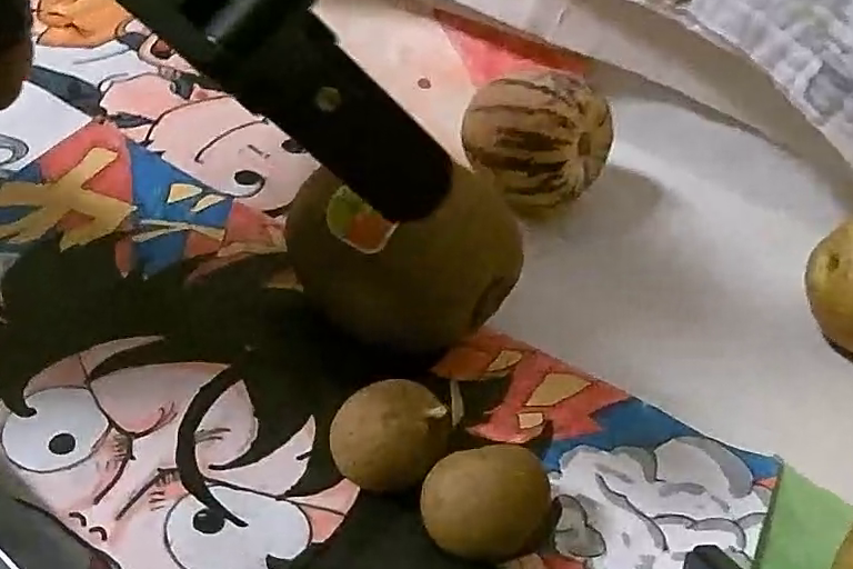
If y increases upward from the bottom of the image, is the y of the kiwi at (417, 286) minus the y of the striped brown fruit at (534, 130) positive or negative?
negative

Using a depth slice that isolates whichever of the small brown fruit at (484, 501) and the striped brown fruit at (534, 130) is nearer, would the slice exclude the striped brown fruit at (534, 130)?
yes

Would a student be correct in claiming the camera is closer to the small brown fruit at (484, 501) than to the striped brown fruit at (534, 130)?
yes

